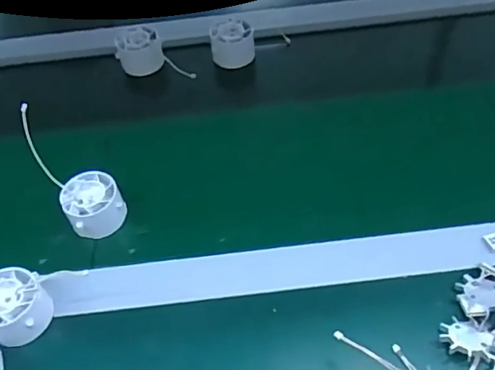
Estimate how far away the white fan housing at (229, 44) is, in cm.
60.1
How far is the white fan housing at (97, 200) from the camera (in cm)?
46.7
